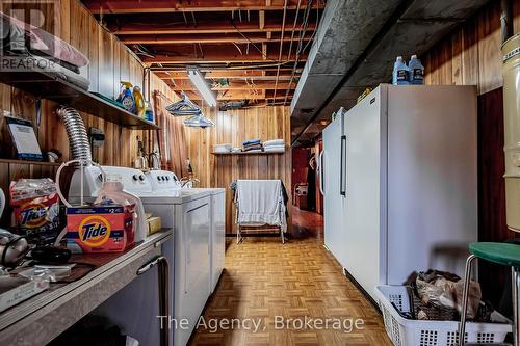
far object the metal duct pipe near x=75, y=133 vs the laundry detergent box near x=100, y=229 ... metal duct pipe
far object the point at x=473, y=130 vs the point at x=47, y=217 ... point at x=473, y=130
camera depth of the point at x=426, y=188 (cm) ... 183
camera range to the point at x=493, y=293 (cm) ... 181
distance between the laundry detergent box near x=100, y=229 and the metal duct pipe near x=75, y=133 (cm) ... 76
